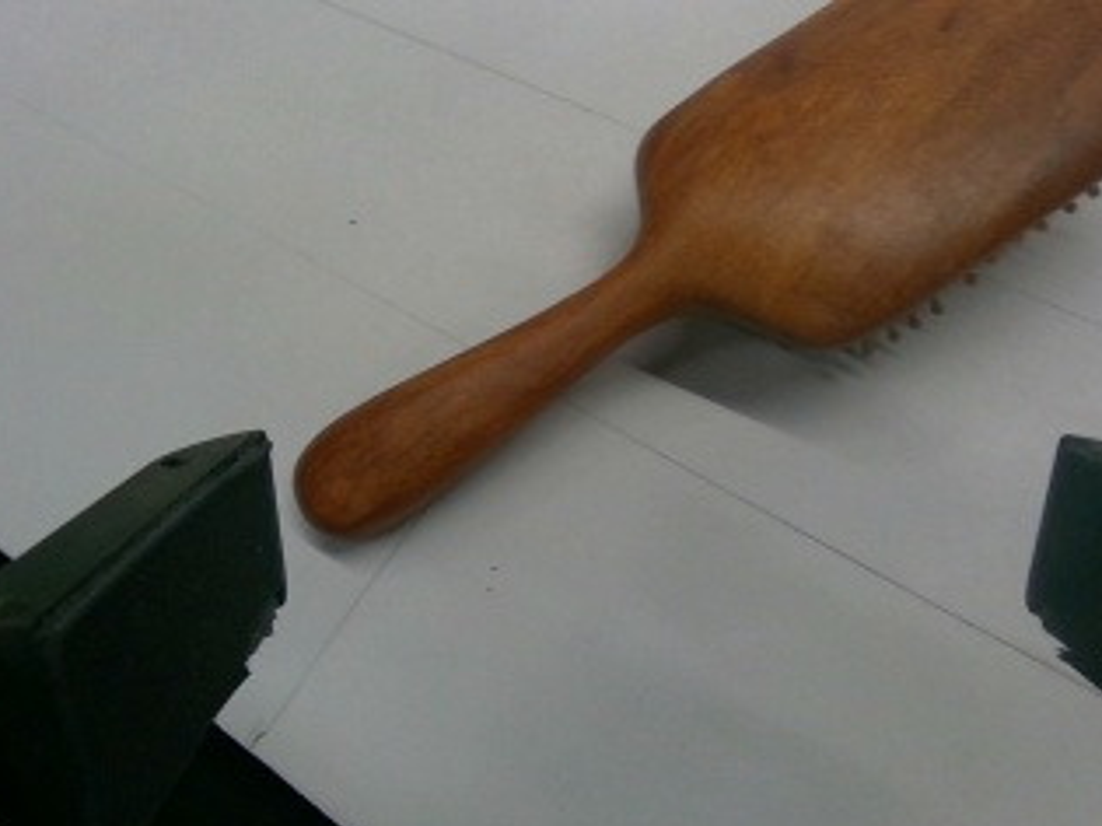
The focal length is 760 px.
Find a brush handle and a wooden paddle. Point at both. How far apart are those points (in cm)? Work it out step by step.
Brush handle: pixel (397, 449), depth ≈ 17.6 cm
Wooden paddle: pixel (914, 124), depth ≈ 17.4 cm
Offset in the image plane ≈ 14.1 cm
Depth offset = 17.6 - 17.4 = 0.2 cm
Distance = √(offset in the image plane² + depth offset²) = √(14.1² + 0.2²) = 14.1 cm
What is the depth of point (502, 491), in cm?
19.2
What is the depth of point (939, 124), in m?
0.173
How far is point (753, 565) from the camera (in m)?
0.181
